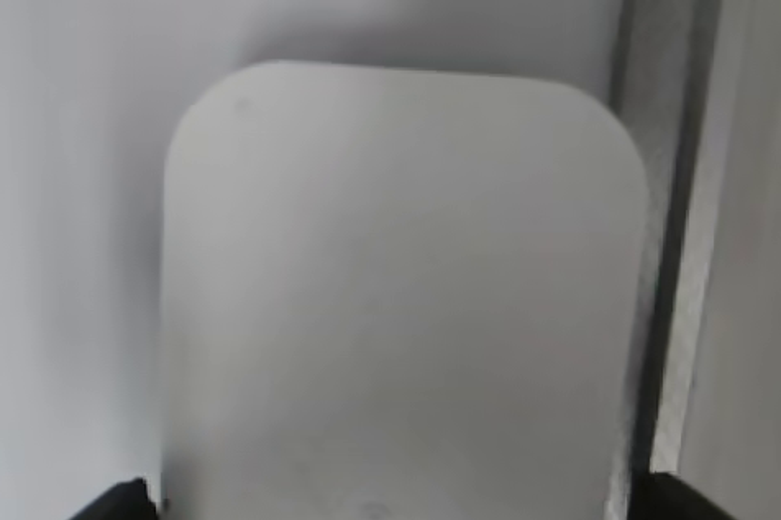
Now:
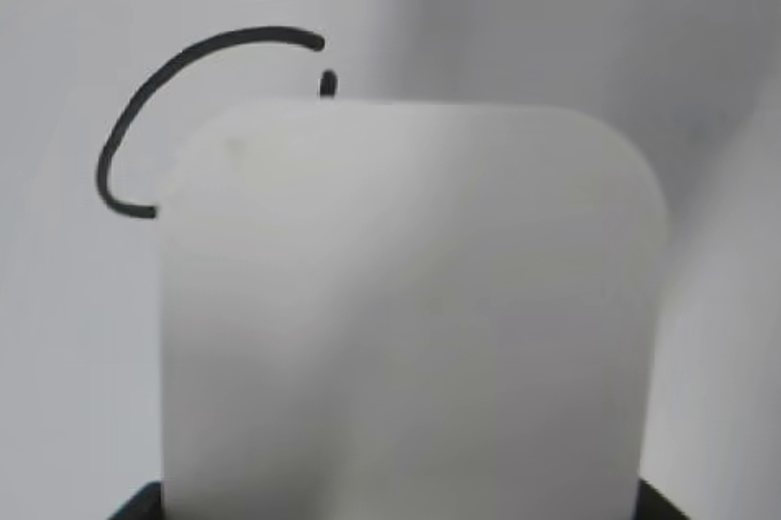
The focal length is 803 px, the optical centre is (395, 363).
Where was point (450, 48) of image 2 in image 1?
out of view
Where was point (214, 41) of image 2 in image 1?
out of view
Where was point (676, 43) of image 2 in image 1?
out of view
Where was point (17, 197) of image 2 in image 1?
out of view
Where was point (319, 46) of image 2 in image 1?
out of view
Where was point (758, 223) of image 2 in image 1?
out of view
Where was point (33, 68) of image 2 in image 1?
out of view
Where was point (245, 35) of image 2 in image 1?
out of view
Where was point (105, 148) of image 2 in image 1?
out of view
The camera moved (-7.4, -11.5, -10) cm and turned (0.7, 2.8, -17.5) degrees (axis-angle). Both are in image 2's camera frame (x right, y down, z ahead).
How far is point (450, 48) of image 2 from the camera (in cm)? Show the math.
Same point in image 1: out of view, so can't triangulate
Estimated depth: about 20.5 cm
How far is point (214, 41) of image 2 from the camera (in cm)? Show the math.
Same point in image 1: out of view, so can't triangulate
Estimated depth: about 21.2 cm
